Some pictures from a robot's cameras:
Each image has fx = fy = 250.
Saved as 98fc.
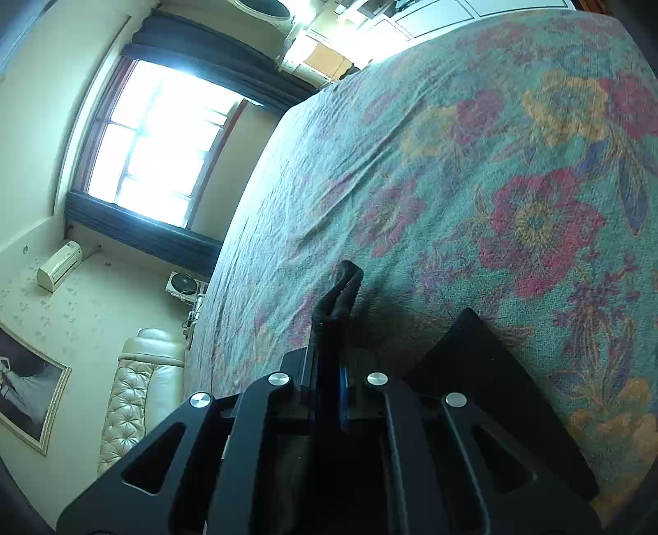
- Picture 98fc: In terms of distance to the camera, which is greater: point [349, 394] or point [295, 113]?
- Point [295, 113], it's more distant.
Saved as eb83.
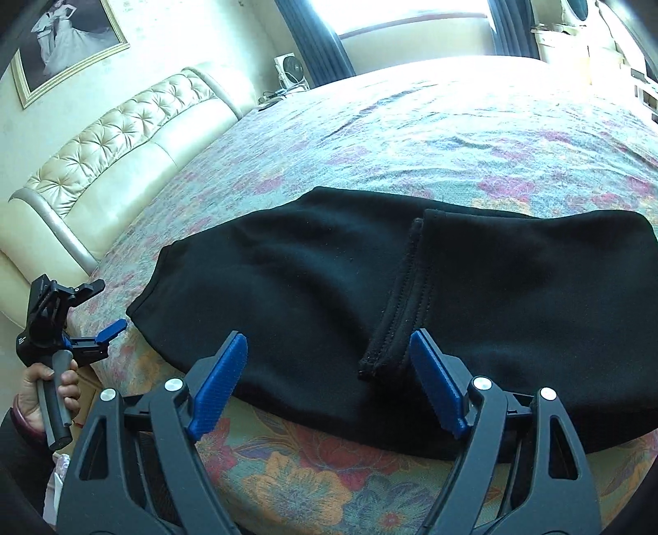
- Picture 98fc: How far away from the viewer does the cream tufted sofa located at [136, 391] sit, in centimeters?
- That's 122.5 cm.
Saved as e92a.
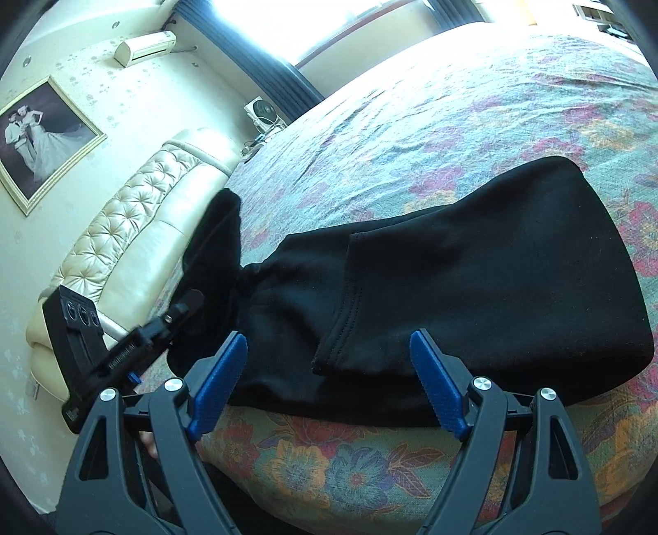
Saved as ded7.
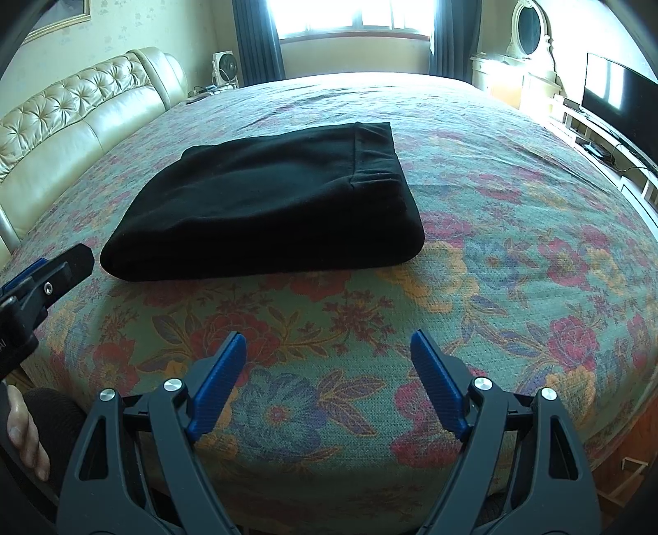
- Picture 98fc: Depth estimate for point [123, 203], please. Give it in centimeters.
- Around 240.6 cm.
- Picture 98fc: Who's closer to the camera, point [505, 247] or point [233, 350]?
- Point [505, 247] is closer.
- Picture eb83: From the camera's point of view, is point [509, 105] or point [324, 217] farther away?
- I think point [509, 105].
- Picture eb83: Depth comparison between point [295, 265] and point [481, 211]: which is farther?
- My answer is point [295, 265].
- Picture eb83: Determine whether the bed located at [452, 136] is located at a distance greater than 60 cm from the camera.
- No
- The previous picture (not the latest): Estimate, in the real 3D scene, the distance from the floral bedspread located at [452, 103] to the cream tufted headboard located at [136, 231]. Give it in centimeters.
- Around 144.9 cm.
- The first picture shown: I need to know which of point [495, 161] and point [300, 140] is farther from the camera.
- Point [300, 140] is further away.
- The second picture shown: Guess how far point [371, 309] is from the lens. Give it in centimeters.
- The depth is 17.4 cm.
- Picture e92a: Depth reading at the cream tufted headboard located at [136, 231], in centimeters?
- That's 105.9 cm.
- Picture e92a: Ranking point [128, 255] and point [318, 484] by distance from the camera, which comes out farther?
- Point [128, 255], it's more distant.
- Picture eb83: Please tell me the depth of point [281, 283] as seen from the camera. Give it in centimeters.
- I'd estimate 22.9 cm.
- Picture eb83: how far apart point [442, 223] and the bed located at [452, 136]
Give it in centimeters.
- About 27.1 cm apart.
